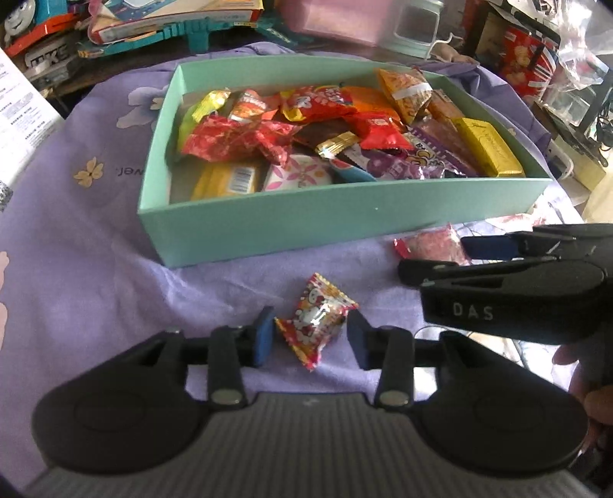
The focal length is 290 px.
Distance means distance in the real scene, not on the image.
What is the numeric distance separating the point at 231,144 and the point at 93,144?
195 millimetres

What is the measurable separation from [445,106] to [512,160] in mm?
123

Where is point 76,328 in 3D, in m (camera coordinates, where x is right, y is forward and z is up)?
(-0.158, 0.138, -0.057)

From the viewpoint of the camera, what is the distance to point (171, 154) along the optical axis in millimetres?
220

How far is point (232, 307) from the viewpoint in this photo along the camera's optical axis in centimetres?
16.9

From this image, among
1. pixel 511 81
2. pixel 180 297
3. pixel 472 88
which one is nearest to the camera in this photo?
pixel 180 297

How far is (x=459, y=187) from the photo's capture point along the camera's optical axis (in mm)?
189

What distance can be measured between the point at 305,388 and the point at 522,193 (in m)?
0.271

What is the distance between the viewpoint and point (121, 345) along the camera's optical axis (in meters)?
0.141

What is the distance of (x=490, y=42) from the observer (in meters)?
0.597

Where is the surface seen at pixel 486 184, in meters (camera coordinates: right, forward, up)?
(0.145, 0.195, 0.049)

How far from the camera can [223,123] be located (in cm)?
22.1

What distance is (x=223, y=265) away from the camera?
0.604 feet

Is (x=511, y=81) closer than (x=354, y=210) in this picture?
No

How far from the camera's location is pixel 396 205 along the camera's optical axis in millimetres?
187

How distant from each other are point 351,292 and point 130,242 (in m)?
0.163

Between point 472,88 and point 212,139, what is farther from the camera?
point 472,88

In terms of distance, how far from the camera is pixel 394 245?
21.0cm

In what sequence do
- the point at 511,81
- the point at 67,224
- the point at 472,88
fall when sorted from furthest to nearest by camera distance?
1. the point at 511,81
2. the point at 472,88
3. the point at 67,224

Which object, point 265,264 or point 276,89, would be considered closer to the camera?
point 265,264

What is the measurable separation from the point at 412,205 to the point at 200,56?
0.428 meters

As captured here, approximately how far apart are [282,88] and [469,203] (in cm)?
25.9

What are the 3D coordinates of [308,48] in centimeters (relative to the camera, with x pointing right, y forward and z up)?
(0.0, 45.2, 37.7)
